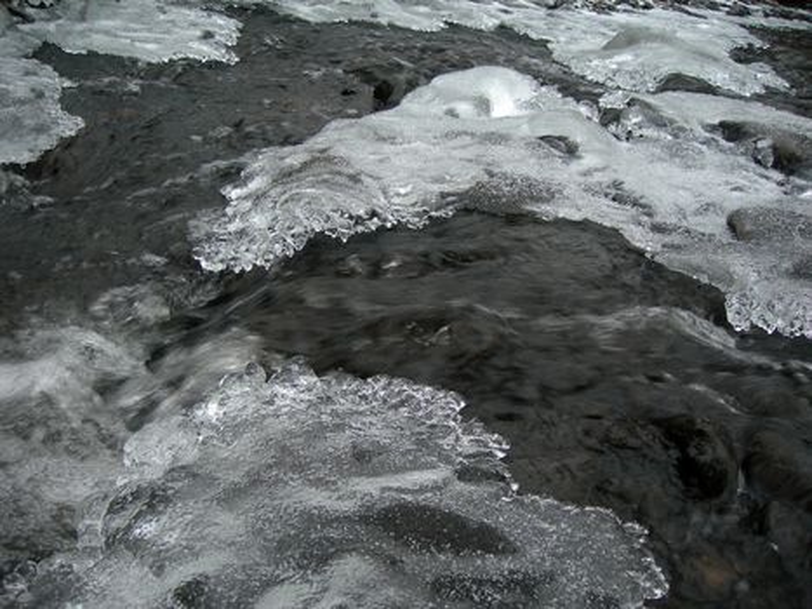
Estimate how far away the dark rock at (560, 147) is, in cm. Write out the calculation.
Opposite edges: (539, 136), (576, 155)
True span ≈ 28.4 cm
Span in the image = sqrt((576 - 539)^2 + (155 - 136)^2) = 42 px
Focal length ≈ 730 px
Depth = focal length * true span / span in the image = 730 * 28.4 / 42 = 493.6 cm
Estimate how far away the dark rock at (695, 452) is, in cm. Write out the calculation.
Opposite edges: (677, 414), (717, 500)
True span ≈ 31.7 cm
Span in the image = sqrt((717 - 677)^2 + (500 - 414)^2) = 95 px
Depth = focal length * true span / span in the image = 730 * 31.7 / 95 = 243.6 cm
